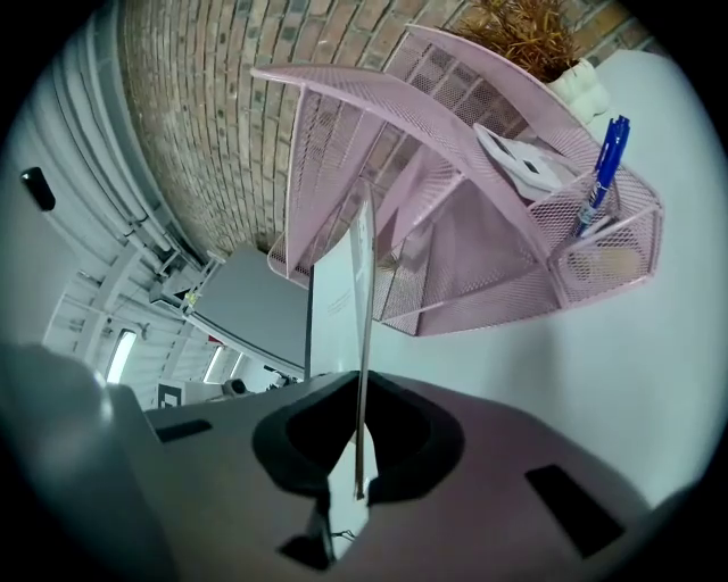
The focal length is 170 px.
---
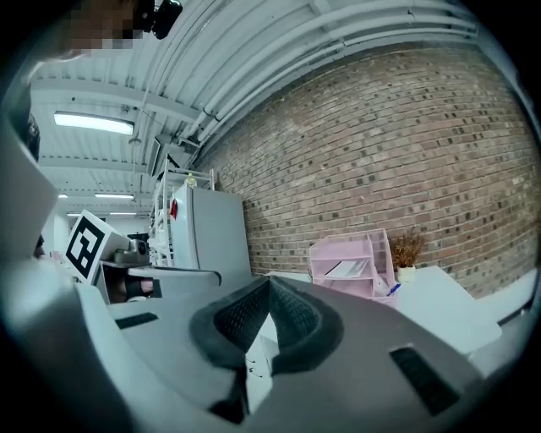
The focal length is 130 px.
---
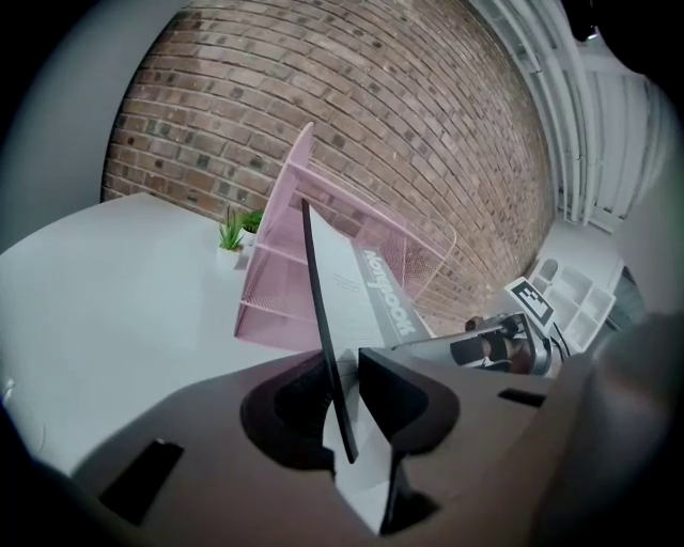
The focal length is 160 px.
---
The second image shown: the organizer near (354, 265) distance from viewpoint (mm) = 475
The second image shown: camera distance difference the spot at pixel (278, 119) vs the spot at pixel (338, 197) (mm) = 278
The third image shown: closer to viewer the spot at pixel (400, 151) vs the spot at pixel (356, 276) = spot at pixel (356, 276)
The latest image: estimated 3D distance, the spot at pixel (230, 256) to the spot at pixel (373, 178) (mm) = 497
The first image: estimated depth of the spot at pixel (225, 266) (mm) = 803
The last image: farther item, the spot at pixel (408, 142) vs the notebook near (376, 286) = spot at pixel (408, 142)
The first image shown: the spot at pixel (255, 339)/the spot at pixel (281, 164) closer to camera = spot at pixel (281, 164)
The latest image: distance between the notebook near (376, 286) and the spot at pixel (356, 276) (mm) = 23
